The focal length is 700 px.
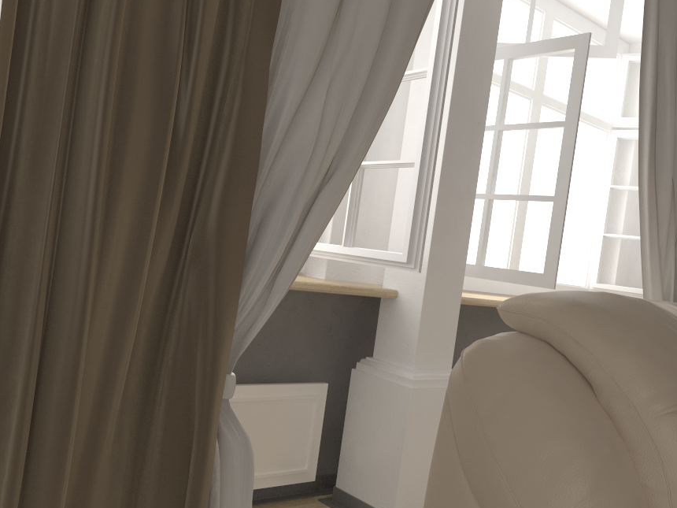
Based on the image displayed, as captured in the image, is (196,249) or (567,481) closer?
(567,481)

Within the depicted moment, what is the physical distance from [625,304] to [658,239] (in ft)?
4.80

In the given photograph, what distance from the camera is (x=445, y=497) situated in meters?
1.28

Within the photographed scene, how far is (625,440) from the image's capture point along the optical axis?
1167mm

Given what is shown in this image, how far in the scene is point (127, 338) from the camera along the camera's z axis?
1250 mm

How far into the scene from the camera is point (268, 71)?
4.54ft

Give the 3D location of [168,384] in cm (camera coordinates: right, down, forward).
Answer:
(-33, 25, 135)

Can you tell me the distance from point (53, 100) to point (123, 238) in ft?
0.83

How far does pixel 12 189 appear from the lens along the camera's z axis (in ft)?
3.74

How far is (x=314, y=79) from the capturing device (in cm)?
160

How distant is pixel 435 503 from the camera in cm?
129

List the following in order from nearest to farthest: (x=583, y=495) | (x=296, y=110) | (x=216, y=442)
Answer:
(x=583, y=495) < (x=216, y=442) < (x=296, y=110)

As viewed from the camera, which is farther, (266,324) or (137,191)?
(266,324)

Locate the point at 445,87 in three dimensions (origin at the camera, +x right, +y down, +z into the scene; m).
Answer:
(0.31, -0.48, 2.02)

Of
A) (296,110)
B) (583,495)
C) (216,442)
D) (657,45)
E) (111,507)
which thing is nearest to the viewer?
(583,495)

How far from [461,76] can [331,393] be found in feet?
4.06

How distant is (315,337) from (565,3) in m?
2.23

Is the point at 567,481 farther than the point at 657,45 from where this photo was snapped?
No

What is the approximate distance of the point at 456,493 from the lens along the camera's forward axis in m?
1.26

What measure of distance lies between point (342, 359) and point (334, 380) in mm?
84

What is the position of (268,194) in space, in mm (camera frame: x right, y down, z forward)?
(-156, -132, 1558)

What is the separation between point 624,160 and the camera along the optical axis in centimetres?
396

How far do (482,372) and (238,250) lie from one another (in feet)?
1.71
